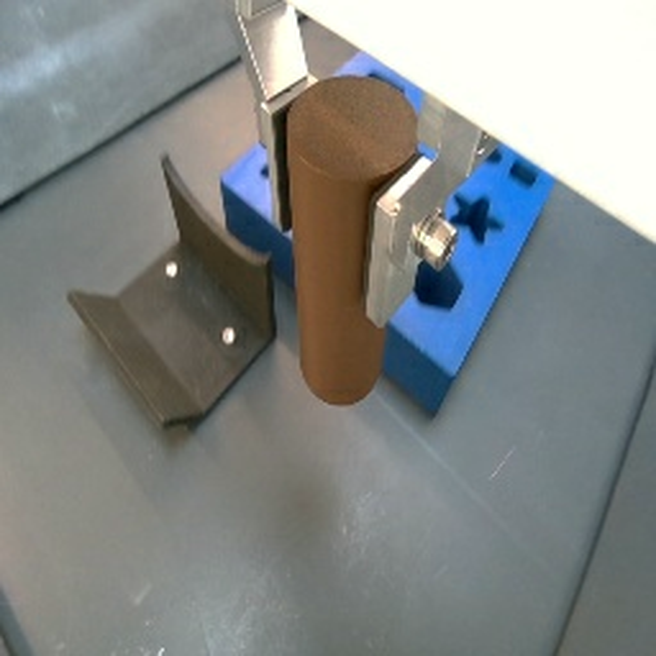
camera range to the spot at (x=306, y=219): 12.5 cm
the spot at (x=495, y=375) depth estimate: 32.9 cm
distance camera to the spot at (x=511, y=447): 30.2 cm
the spot at (x=347, y=429) range from camera: 30.3 cm
the spot at (x=370, y=336) z distance from camera: 16.0 cm
